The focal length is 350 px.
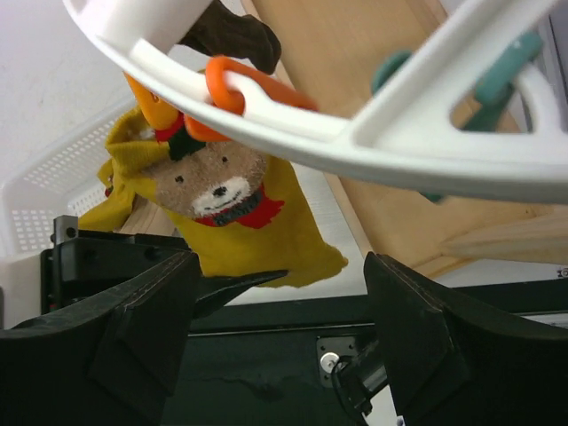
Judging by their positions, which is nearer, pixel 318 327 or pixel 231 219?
pixel 231 219

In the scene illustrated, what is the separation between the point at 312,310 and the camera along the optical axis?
52.0 centimetres

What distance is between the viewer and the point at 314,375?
50.5 cm

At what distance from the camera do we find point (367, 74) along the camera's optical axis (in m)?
0.523

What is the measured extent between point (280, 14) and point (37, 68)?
50.4 centimetres

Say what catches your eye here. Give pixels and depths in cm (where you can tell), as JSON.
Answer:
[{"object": "white hanger", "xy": [266, 133]}, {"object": "orange clip", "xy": [216, 80], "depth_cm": 8.5}, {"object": "dark brown sock", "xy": [232, 35]}]

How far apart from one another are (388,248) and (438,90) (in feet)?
1.449

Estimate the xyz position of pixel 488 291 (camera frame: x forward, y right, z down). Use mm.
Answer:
(469, 279, 108)

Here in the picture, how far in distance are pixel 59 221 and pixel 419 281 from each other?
188 mm

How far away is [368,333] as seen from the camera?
19.42 inches

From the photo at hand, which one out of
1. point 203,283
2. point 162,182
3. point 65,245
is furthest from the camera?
point 203,283

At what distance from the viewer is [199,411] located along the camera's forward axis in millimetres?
539

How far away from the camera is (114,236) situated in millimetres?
225

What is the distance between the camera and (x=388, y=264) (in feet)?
0.405

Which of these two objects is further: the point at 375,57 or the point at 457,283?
the point at 375,57

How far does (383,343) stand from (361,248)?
1.107 feet

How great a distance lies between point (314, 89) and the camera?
540 millimetres

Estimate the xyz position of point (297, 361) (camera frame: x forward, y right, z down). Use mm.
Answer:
(513, 23, 221)
